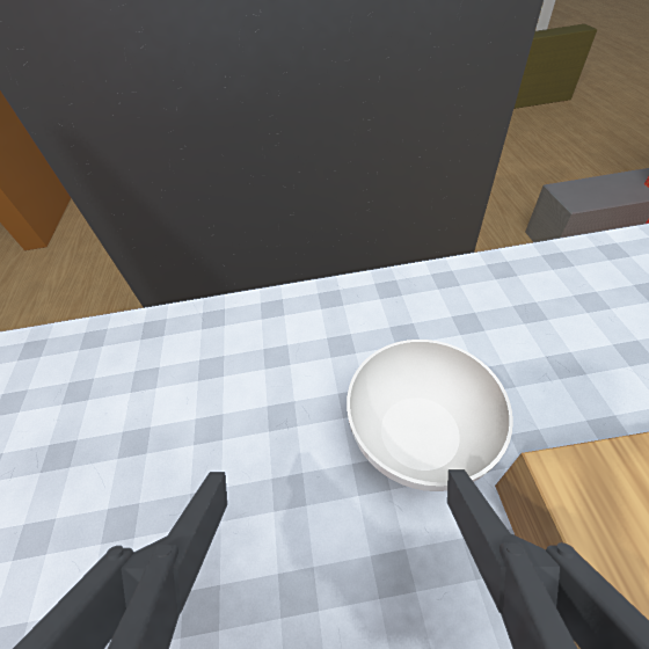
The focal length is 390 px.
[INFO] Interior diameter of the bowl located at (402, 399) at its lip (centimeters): 8.0
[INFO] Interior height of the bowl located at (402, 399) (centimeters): 3.5
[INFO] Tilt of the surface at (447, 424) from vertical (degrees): 90
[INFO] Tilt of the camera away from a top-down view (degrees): 40
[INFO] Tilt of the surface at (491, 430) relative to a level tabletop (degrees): 65
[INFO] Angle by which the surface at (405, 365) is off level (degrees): 65
